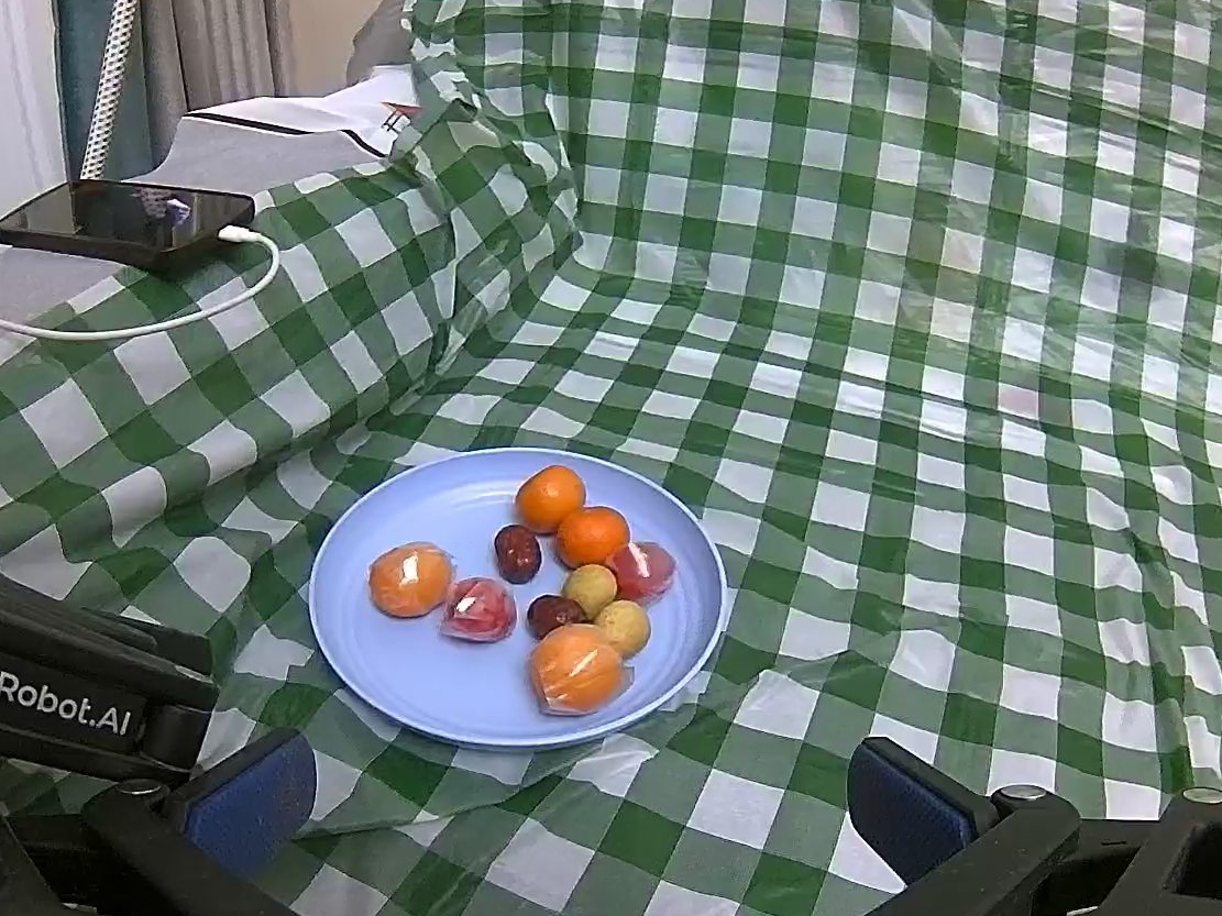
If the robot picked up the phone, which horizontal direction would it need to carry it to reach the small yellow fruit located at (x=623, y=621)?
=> right
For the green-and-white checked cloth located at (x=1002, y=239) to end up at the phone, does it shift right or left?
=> left
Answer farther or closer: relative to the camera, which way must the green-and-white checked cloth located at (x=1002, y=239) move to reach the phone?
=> closer
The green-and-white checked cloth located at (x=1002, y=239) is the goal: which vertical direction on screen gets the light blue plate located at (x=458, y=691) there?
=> up
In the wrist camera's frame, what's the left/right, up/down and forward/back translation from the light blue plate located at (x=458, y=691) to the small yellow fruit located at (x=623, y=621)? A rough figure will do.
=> 0.07 m right, then 0.03 m up, then 0.01 m forward
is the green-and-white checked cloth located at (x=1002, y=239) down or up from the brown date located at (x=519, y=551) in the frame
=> up
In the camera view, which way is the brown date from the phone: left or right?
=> right
